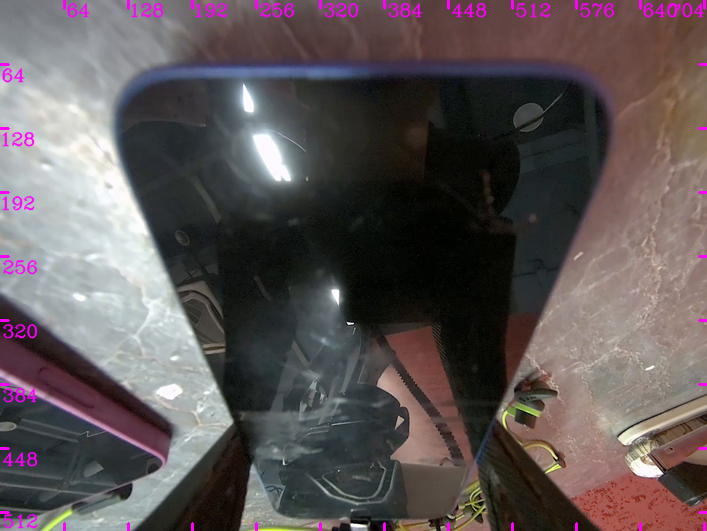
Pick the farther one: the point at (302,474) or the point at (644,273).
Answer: The point at (644,273).
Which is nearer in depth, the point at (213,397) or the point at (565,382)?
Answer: The point at (213,397).
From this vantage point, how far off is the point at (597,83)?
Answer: 6.7cm.
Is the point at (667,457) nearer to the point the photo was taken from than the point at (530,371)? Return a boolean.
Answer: False
